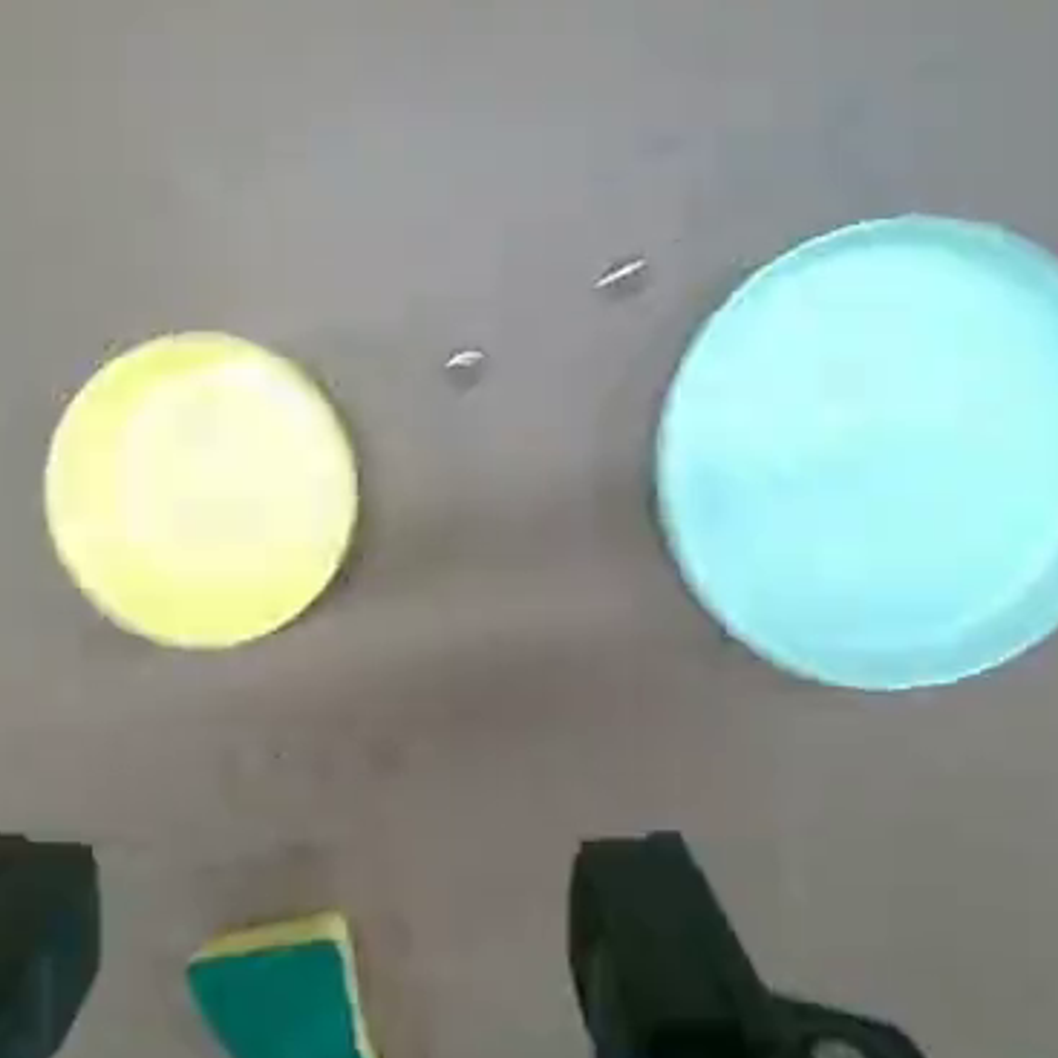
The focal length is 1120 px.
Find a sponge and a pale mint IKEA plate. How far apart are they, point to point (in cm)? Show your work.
Sponge: pixel (292, 1039), depth ≈ 47.0 cm
Pale mint IKEA plate: pixel (903, 448), depth ≈ 44.6 cm
Gap across the image ≈ 35.1 cm
Depth gap = 47.0 − 44.6 = 2.4 cm
Straight-line distance = √(gap across the image² + depth gap²) = √(35.1² + 2.4²) = 35.2 cm
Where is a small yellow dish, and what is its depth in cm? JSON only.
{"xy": [200, 488], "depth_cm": 46.4}
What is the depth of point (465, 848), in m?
0.486
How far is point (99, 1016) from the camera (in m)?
0.510
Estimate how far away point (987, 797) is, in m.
0.466
